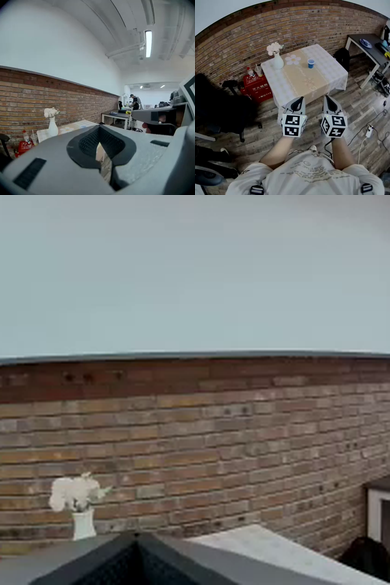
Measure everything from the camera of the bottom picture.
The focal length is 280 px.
Which is the more faraway one, the vase located at (82, 517) or the point at (86, 565)? -> vase located at (82, 517)
Checking: how far is the point at (95, 408) from my camera right now? In centimeters, please. Round it. -> 103
Is the point at (19, 415) more distant from the camera than 48cm? -> Yes.
Can you measure the point at (279, 528) to the vase located at (82, 517)? In centimeters, please. Round it. -> 96
What's the as-the-crow-flies distance from the point at (246, 306) to the point at (86, 565)? In centimeters, please. Round it. -> 120
Which has the larger distance to the camera, the point at (246, 306) or the point at (62, 347)? -> point at (246, 306)
Give me the range from the camera to the point at (4, 360). In centimeters, please. Round it. -> 82
depth of the point at (279, 528)
In centimeters, please. Round it. -> 123
